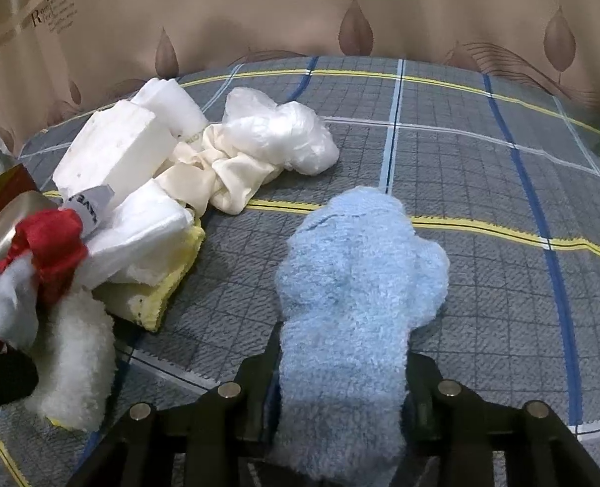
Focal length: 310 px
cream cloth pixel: (x=224, y=180)
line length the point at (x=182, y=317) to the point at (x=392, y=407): 0.109 metres
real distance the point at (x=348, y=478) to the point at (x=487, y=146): 0.241 metres
